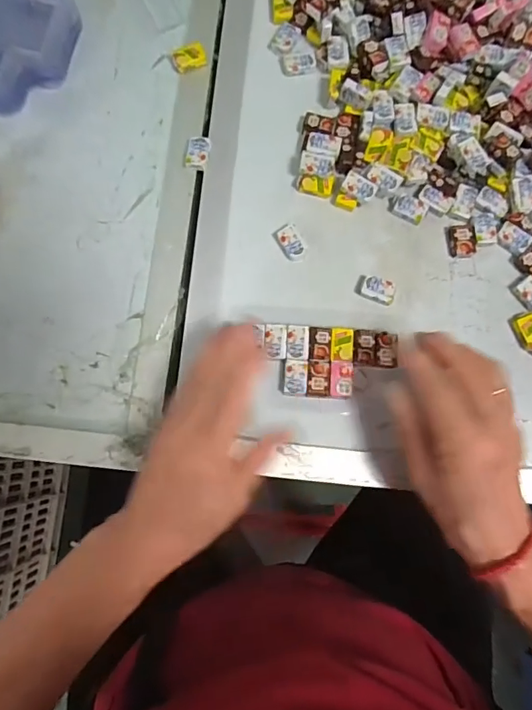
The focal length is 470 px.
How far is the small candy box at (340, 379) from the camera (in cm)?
34.4
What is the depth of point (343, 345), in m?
0.347
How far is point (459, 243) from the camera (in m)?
0.368
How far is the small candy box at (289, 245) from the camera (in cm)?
36.9
